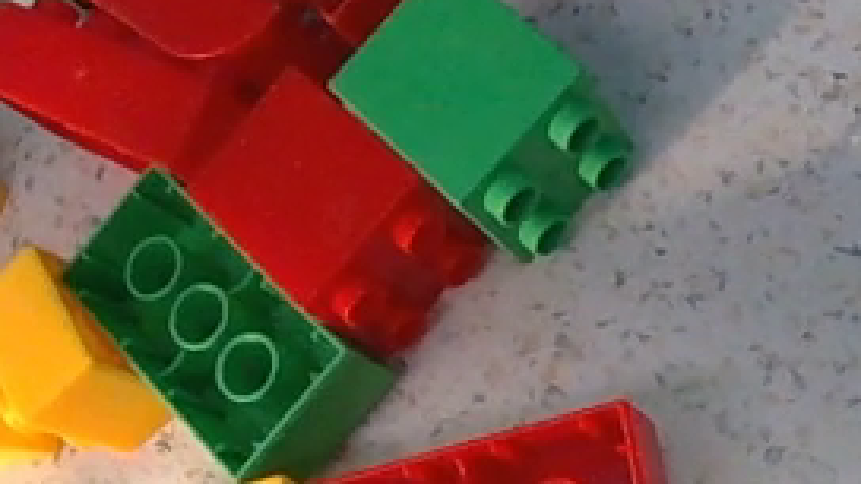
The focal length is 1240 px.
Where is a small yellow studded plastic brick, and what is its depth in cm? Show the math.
Pixel: (68, 381)
Endpoints: (6, 402), (103, 331)
Size in the image = √((103 − 6)² + (402 − 331)²) = 120 px
Physical size ≈ 2.2 cm
Depth = focal length × physical size / size in the image = 1240 × 2.2 / 120 = 22.7 cm
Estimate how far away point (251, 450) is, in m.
0.23
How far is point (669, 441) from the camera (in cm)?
22.1
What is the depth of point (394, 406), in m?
0.24
